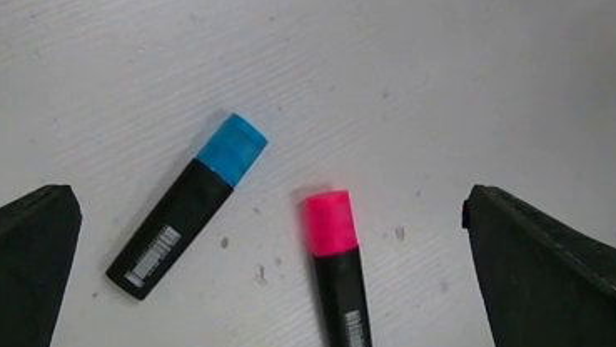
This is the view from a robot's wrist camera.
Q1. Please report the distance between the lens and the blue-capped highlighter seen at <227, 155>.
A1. 33.8 centimetres

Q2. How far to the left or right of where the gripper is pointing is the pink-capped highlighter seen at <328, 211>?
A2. Right by 2.3 centimetres

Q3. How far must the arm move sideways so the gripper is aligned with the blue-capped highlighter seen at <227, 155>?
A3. Left by 2.9 centimetres

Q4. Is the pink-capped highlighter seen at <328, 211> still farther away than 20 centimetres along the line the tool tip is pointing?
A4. No

